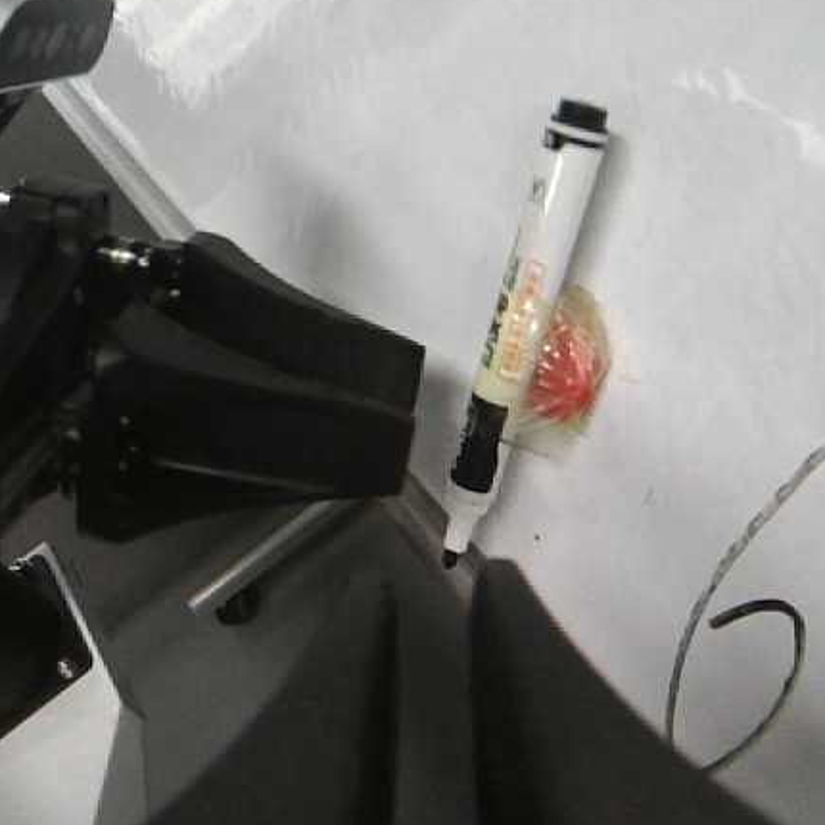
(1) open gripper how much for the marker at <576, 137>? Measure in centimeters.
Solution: Probably around 1.4 cm.
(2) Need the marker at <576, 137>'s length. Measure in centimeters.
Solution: It's 14.0 cm long.
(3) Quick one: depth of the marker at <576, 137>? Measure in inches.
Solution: The camera is 9.2 in from the marker at <576, 137>.
